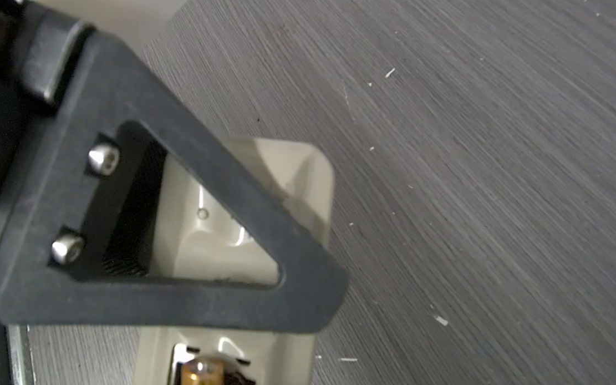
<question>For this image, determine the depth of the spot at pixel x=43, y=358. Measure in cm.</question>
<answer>approximately 22.6 cm</answer>
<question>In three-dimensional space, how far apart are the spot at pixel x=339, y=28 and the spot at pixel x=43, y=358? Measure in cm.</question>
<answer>approximately 34.7 cm</answer>
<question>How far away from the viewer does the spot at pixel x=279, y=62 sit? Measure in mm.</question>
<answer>approximately 336 mm</answer>
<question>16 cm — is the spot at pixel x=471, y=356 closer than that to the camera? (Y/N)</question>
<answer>N</answer>
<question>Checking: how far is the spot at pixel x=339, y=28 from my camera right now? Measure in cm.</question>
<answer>approximately 34.9 cm</answer>
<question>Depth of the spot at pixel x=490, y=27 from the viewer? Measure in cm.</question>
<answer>approximately 34.2 cm</answer>
